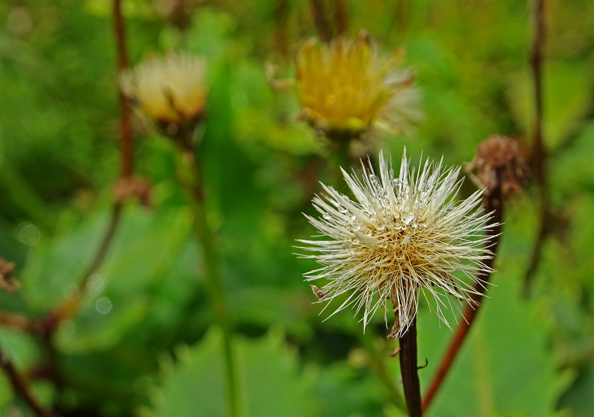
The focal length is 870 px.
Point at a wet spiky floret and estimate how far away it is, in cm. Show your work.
Location: (400, 241)
Edges: (307, 257), (489, 226)
Size in the image = √((489 − 307)² + (257 − 226)²) = 185 px
Actual size ≈ 3.0 cm
Distance from the camera = focal length × actual size ÷ size in the image = 870 × 3.0 ÷ 185 = 14.1 cm
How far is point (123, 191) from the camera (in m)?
0.248
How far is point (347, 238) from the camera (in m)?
0.143
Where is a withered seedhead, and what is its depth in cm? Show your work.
Location: (498, 165)
Edges: (477, 146), (521, 186)
Size in the image = √((521 − 477)² + (186 − 146)²) = 59 px
Actual size ≈ 1.1 cm
Distance from the camera = focal length × actual size ÷ size in the image = 870 × 1.1 ÷ 59 = 16.2 cm
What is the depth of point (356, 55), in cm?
20.5
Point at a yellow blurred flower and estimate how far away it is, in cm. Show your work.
Location: (353, 87)
Edges: (297, 70), (420, 112)
Size in the image = √((420 − 297)² + (112 − 70)²) = 130 px
Actual size ≈ 3.0 cm
Distance from the camera = focal length × actual size ÷ size in the image = 870 × 3.0 ÷ 130 = 20.1 cm
